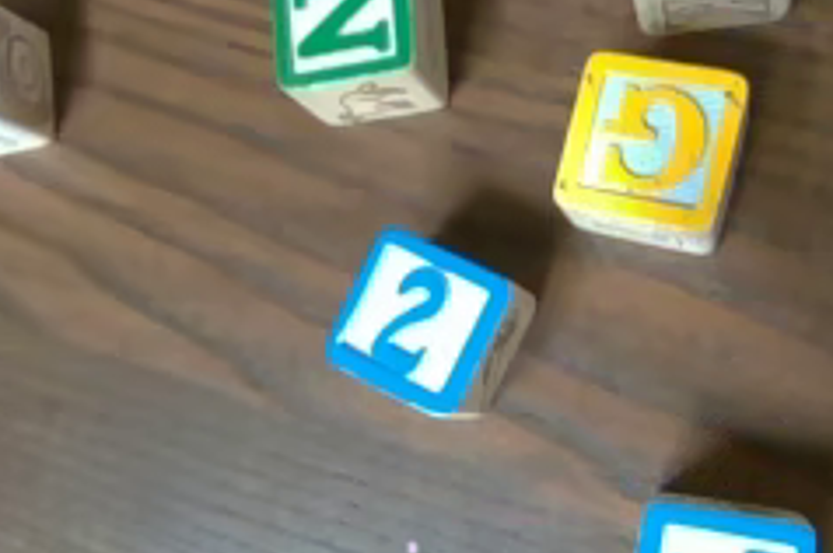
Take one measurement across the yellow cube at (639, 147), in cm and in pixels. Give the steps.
Real size ≈ 3.0 cm
Edges: (570, 132), (734, 168)
Size in the image = √((734 − 570)² + (168 − 132)²) = 168 px
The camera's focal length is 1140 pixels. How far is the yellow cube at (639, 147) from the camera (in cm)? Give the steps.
Depth = focal length × real size / size in the image = 1140 × 3.0 / 168 = 20.4 cm
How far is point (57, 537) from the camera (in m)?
0.281
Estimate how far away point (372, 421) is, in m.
0.256
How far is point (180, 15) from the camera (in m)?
0.277
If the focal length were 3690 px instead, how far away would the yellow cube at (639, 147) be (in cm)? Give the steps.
Depth = focal length × real size / size in the image = 3690 × 3.0 / 168 = 65.9 cm
